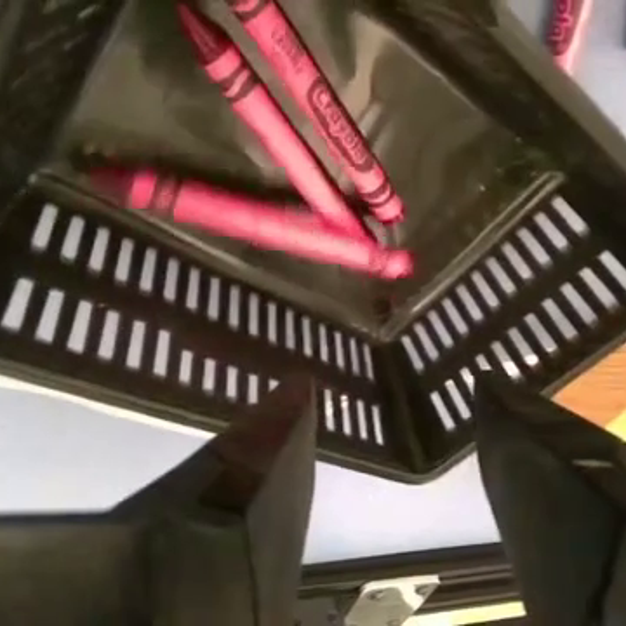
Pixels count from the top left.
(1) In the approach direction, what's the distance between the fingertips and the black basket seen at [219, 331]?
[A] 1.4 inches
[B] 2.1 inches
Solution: B
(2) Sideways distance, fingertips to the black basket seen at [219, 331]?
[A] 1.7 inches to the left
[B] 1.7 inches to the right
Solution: A
